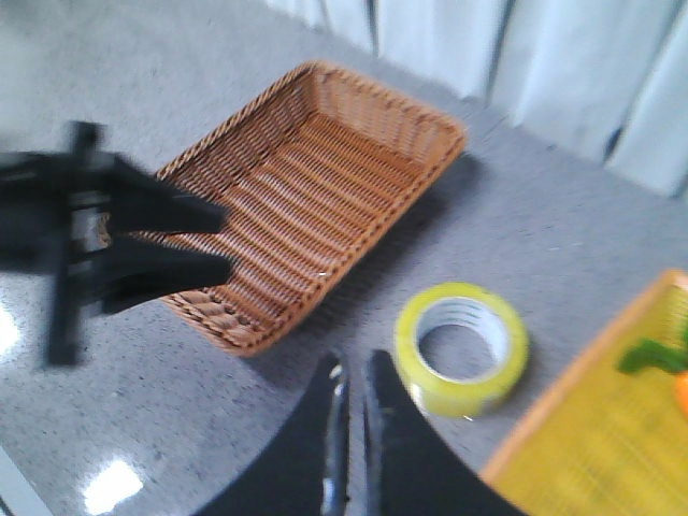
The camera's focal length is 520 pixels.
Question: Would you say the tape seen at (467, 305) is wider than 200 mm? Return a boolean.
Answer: False

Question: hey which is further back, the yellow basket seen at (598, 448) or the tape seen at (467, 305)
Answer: The tape.

